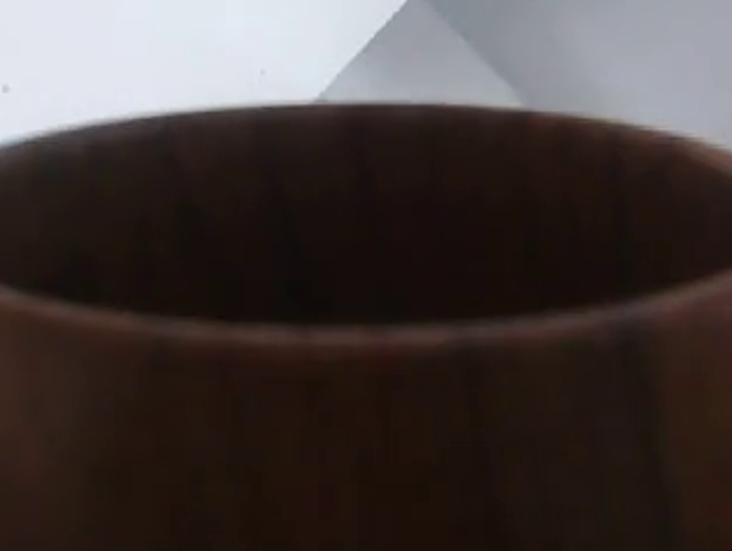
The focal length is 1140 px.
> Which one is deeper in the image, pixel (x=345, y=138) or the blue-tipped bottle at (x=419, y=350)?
No blue-tipped bottle in this image
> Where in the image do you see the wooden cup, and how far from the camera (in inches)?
(x=340, y=449), 2.6 inches
